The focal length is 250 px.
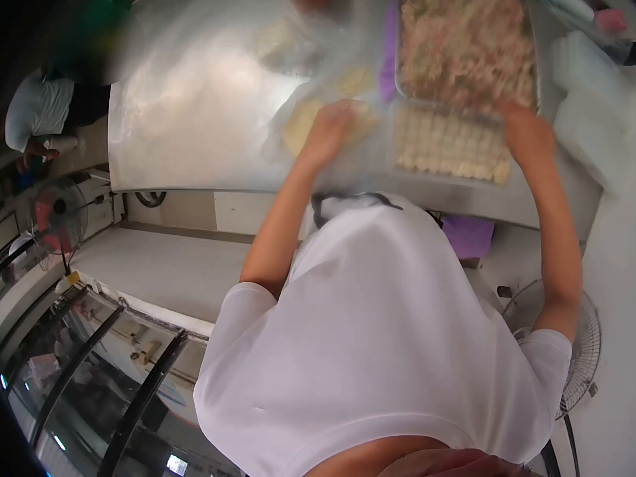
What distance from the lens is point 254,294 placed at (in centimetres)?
33.4

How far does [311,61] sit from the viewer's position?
1.401 feet

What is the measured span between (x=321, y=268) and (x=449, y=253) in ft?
0.524

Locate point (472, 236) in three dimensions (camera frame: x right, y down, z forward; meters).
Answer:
(0.735, -0.014, 1.008)

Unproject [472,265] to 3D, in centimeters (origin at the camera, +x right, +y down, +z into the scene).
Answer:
(102.7, 17.7, 139.1)

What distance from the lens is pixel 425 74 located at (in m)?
0.340

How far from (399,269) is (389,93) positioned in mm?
383

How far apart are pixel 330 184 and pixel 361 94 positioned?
221mm

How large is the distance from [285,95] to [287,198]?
284 mm

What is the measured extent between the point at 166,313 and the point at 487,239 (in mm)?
1631

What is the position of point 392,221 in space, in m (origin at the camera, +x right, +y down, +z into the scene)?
(0.109, -0.025, 0.350)

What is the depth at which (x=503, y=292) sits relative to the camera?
85.3cm

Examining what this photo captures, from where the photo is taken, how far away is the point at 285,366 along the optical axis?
18.8cm

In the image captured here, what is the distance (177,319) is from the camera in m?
0.985

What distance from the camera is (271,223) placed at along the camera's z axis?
372 mm

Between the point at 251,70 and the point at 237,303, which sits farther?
the point at 251,70

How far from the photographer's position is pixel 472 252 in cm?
107.3

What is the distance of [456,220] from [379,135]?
72.6 cm

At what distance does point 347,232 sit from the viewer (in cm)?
36.2
